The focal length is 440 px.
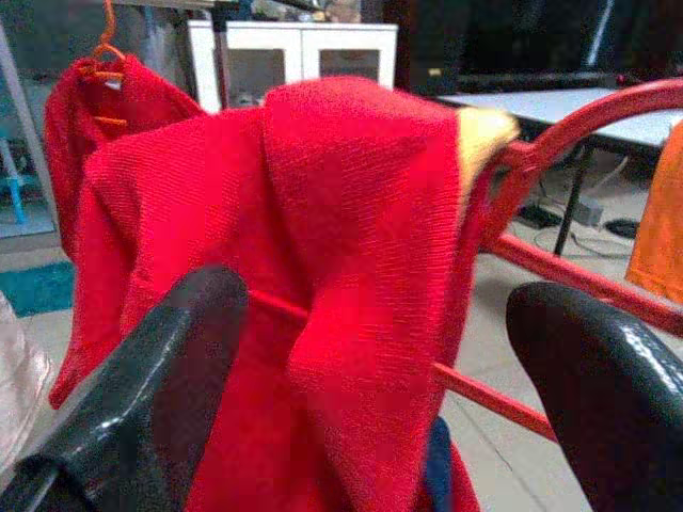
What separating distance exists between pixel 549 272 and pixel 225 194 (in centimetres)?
10.1

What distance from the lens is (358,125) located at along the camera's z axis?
119 mm

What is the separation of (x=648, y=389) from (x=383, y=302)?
63 millimetres

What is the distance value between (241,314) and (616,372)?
0.074m

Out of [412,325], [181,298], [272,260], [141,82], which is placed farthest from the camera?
[141,82]

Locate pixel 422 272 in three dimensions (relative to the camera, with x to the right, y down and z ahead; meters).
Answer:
(0.019, 0.002, 0.107)

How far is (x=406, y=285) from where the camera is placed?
0.110 metres

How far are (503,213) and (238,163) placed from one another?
0.083m

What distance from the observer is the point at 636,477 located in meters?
0.063

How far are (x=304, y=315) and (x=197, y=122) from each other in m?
0.074

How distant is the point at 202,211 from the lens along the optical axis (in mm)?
137

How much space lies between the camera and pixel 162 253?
0.136 m

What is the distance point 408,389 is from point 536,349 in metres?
0.033

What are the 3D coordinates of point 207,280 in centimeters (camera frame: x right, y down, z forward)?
(-2.8, 0.3, 8.8)

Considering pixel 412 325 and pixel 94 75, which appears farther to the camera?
pixel 94 75

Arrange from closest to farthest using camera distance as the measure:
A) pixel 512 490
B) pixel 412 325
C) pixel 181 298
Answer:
pixel 181 298
pixel 412 325
pixel 512 490

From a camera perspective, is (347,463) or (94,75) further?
(94,75)

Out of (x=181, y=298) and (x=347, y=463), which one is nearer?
(x=181, y=298)

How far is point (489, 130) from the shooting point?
0.368 feet

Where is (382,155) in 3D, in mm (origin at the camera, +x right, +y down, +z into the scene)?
(10, -29, 115)

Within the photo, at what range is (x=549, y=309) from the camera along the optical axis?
8.7cm

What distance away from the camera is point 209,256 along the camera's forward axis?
13.8 cm

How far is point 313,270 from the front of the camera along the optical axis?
13.7 cm
